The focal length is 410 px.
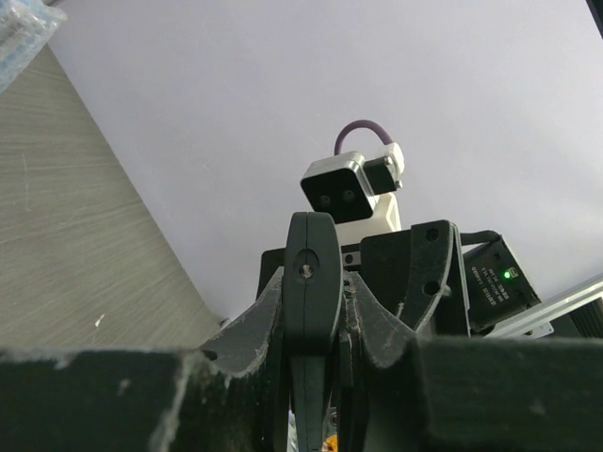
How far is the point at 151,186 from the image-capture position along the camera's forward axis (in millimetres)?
843

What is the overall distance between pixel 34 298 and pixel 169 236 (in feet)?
1.23

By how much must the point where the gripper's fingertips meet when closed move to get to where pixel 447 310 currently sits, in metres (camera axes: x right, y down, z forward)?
(0.072, 0.026, 0.063)

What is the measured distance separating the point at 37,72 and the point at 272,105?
40.2 cm

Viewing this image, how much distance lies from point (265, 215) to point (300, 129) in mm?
186

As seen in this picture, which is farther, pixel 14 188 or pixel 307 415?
pixel 14 188

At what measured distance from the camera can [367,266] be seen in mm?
247

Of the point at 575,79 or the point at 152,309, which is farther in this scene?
the point at 575,79

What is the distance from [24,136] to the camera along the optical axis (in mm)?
601

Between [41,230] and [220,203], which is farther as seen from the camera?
[220,203]

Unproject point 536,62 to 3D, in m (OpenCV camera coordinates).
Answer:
(0.452, -0.315, 0.750)

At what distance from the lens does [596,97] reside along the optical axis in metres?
0.75

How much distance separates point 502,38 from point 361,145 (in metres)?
0.34

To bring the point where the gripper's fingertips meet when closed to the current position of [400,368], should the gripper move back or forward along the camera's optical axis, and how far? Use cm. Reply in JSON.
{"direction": "back", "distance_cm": 10.8}

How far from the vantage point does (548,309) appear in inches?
31.55

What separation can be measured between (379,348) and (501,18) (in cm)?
86.7

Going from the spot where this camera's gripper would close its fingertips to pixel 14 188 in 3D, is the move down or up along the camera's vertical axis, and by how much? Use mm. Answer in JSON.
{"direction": "up", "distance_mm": 66}

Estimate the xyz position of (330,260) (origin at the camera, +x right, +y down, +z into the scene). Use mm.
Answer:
(7, 8, 99)

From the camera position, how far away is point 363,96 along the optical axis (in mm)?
790

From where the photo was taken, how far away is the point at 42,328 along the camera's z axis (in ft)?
1.54

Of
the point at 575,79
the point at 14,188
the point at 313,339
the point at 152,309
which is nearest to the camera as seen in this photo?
the point at 313,339

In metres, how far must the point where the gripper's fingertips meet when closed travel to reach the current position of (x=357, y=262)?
0.11

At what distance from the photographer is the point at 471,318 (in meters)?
0.28

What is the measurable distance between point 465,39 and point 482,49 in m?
0.04

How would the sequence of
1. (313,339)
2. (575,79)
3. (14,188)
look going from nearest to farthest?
1. (313,339)
2. (14,188)
3. (575,79)

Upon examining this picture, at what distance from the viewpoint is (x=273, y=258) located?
272 millimetres

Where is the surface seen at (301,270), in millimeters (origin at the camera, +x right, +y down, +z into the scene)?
(0, 11, 99)
